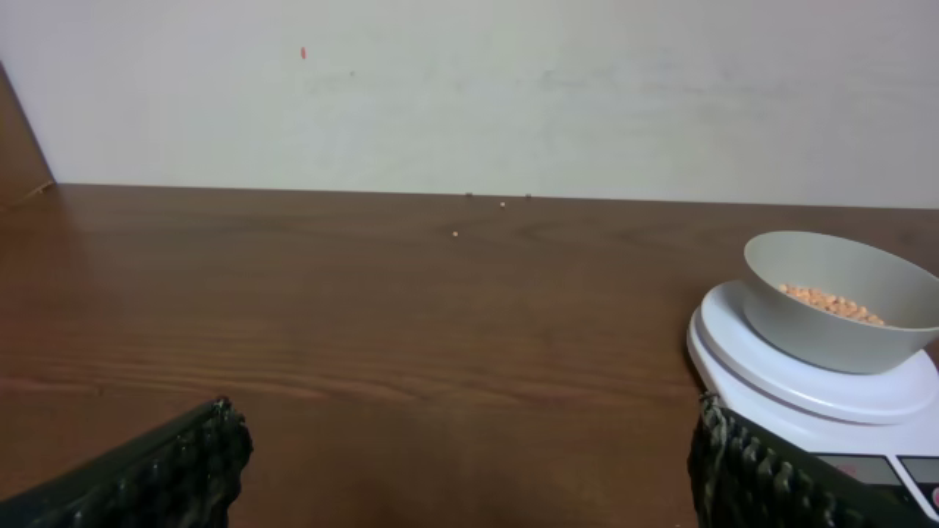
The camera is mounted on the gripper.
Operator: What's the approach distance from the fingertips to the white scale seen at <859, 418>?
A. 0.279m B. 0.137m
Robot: B. 0.137m
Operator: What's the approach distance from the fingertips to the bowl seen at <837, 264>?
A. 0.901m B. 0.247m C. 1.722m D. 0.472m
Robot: B. 0.247m
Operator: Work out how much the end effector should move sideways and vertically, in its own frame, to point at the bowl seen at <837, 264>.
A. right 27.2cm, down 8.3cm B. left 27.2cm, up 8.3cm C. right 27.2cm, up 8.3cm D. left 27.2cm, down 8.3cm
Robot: A. right 27.2cm, down 8.3cm
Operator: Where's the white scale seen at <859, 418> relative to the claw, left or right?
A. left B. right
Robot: B. right
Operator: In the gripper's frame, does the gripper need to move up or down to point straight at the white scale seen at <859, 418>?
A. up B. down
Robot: B. down
